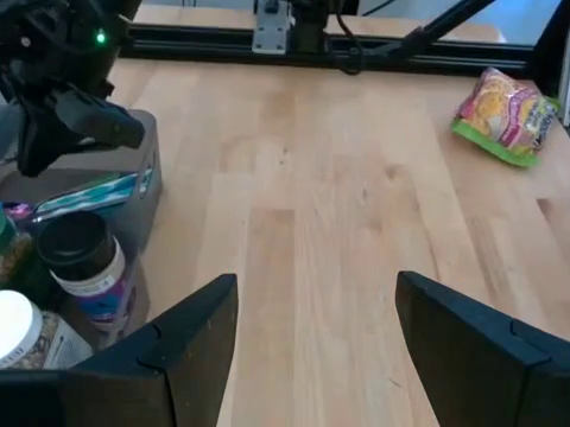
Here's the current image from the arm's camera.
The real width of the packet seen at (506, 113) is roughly 4 inches.
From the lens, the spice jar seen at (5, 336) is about 8 inches away.
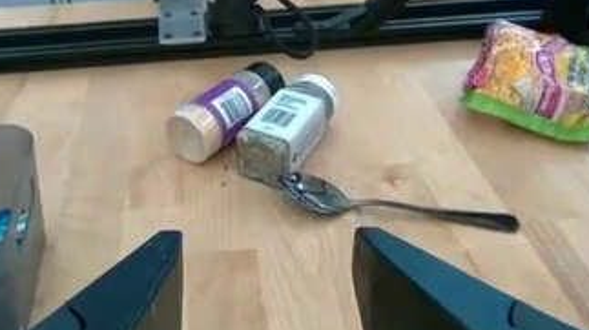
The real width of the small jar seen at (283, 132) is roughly 2 inches.
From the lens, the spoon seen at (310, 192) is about 17 inches away.
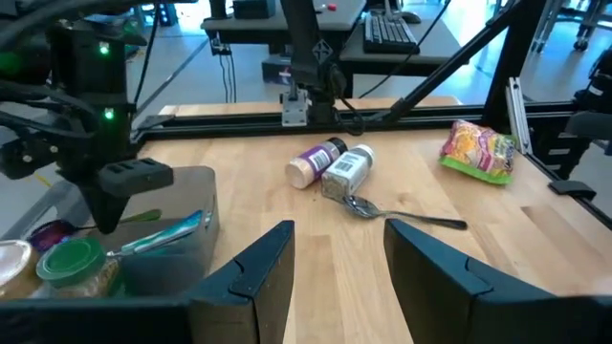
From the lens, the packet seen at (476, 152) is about 20 inches away.
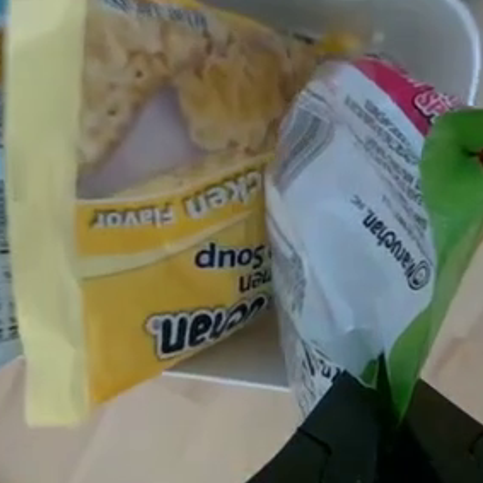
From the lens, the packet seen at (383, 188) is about 4 inches away.
